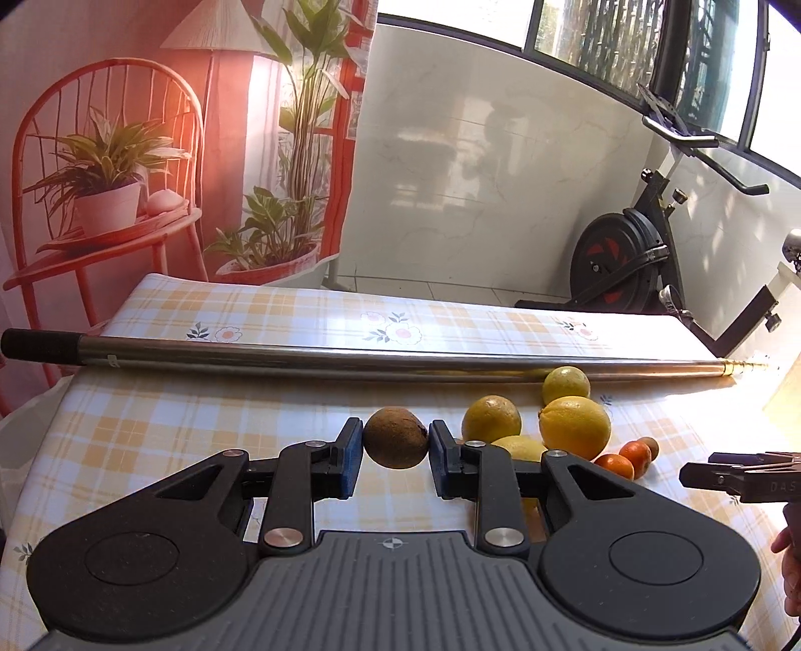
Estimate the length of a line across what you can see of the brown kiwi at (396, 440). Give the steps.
Actual size ≈ 2.5 cm
Opposite edges: (396, 406), (396, 469)
Size in pixels = 469 − 406 = 63 px
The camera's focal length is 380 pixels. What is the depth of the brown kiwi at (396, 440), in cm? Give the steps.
Depth = focal length × actual size ÷ size in pixels = 380 × 2.5 ÷ 63 = 15.1 cm
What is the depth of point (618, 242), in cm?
116.9
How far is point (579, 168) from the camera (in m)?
1.297
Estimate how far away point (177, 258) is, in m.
0.710
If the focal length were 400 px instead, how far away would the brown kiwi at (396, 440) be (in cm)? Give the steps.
Depth = focal length × actual size ÷ size in pixels = 400 × 2.5 ÷ 63 = 15.9 cm
